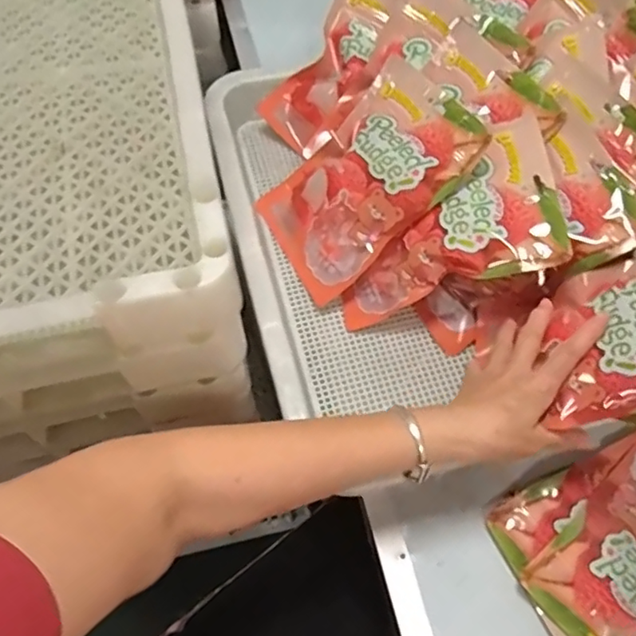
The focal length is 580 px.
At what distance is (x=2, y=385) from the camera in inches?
14.30

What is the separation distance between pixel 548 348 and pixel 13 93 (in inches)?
17.99

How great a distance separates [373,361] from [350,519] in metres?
0.163

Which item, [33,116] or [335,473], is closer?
[335,473]

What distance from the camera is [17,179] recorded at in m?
0.428

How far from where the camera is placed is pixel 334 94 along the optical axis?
0.648m

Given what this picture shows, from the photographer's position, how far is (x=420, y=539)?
1.549ft

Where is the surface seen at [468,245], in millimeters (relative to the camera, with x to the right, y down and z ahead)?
(131, -62, 498)

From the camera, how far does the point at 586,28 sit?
0.564m

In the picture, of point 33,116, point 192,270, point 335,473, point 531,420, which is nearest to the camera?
point 192,270

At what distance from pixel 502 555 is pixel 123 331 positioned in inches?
13.60

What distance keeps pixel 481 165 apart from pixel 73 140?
330 millimetres

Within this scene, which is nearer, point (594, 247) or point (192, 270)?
point (192, 270)

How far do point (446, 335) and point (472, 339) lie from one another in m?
0.024

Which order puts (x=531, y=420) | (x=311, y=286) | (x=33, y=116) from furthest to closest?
1. (x=311, y=286)
2. (x=33, y=116)
3. (x=531, y=420)

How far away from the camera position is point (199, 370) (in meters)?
0.391

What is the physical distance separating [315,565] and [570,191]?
1.366 ft

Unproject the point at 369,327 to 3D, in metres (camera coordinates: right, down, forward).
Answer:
(0.050, 0.011, 0.546)

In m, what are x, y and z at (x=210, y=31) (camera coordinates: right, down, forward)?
(-0.138, -0.373, 0.808)

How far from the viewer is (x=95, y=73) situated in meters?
0.488

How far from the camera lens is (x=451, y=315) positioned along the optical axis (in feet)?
1.773

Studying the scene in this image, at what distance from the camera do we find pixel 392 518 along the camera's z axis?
1.562 feet

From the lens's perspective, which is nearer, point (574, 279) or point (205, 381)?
point (205, 381)
